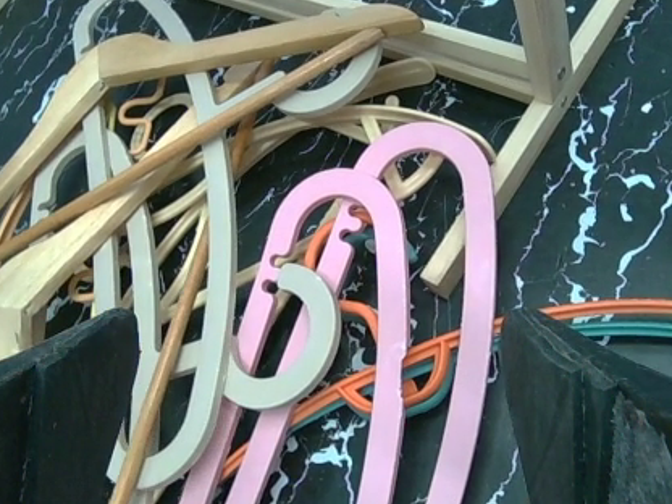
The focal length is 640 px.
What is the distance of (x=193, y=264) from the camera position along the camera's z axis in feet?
1.213

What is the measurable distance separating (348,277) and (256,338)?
0.073 metres

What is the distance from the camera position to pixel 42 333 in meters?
0.405

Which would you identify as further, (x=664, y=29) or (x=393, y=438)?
(x=664, y=29)

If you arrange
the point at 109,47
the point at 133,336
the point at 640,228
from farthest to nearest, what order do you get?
1. the point at 109,47
2. the point at 640,228
3. the point at 133,336

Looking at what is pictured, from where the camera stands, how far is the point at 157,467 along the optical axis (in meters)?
0.323

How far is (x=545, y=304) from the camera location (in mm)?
338

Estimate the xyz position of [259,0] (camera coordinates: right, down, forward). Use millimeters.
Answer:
(-57, -189, 477)

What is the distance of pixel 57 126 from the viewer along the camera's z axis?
0.468 meters

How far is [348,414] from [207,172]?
166 mm

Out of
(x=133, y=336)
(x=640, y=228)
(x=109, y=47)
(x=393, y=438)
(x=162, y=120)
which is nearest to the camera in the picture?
(x=133, y=336)

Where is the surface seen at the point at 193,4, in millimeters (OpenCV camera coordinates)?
(-124, -215, 552)

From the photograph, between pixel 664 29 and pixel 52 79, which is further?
pixel 52 79

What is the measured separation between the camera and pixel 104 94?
1.573ft

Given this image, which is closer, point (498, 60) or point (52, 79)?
point (498, 60)

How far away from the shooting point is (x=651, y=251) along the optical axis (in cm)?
32.7

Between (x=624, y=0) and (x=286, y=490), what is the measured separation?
346 mm

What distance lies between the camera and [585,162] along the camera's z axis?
36.0 cm

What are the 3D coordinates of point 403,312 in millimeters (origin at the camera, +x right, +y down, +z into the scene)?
(33, 30, 313)

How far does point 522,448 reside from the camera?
0.133 meters

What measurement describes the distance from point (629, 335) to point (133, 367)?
0.250 meters

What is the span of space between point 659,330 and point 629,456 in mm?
247

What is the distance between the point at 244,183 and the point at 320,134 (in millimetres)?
63
